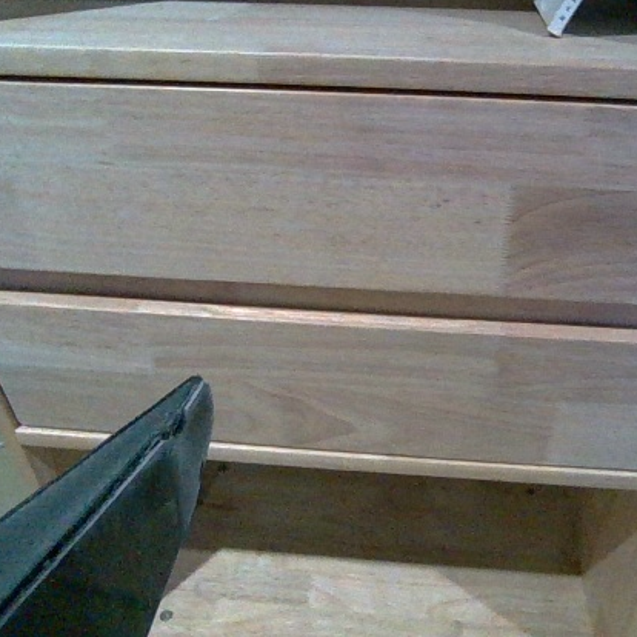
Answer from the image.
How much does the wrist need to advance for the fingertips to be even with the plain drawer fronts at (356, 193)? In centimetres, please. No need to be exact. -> approximately 27 centimetres
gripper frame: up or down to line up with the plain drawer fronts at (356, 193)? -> down
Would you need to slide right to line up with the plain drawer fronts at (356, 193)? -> no
